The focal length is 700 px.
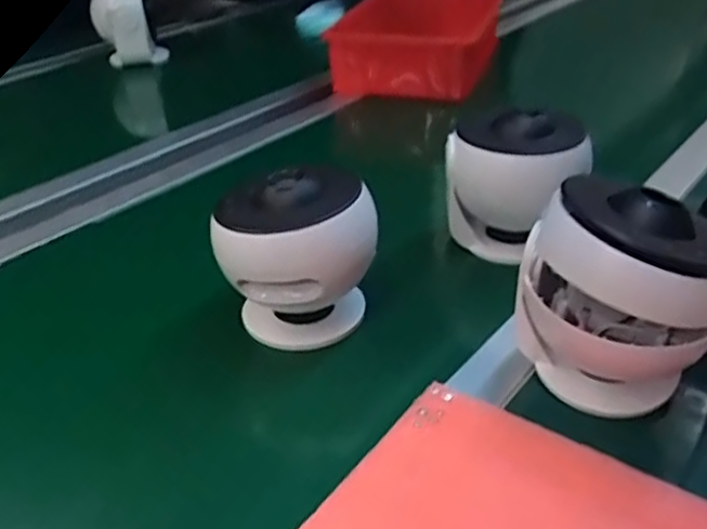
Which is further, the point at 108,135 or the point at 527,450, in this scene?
the point at 108,135

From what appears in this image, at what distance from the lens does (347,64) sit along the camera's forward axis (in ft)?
3.13

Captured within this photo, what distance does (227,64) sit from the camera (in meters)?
1.41

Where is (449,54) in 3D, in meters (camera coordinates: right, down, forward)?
(0.138, -0.300, 0.994)

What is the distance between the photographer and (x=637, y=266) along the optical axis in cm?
35.4

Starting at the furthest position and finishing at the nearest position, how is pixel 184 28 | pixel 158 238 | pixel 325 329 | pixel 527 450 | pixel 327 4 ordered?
pixel 327 4 > pixel 184 28 > pixel 158 238 > pixel 325 329 > pixel 527 450

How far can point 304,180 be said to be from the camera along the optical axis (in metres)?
0.50

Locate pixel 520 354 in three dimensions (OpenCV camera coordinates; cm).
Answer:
(11.2, 6.0, 47.3)

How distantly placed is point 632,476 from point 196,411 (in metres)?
0.36

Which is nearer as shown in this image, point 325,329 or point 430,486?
point 430,486

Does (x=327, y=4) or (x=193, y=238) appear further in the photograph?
(x=327, y=4)

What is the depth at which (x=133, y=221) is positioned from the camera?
0.58 m

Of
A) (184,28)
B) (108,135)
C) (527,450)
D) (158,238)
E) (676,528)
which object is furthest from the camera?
(184,28)

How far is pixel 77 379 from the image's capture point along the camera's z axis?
0.63 metres

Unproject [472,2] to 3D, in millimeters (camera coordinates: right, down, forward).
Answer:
(183, -403, 1067)

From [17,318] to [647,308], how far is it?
51.9 centimetres

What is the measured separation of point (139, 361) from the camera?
611mm

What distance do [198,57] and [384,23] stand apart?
0.42 meters

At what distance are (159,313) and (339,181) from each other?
199 mm

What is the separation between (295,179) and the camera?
0.50 metres

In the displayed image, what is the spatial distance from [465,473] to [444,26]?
875 mm

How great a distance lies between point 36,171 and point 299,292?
948 mm

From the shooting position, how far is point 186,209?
56.3cm
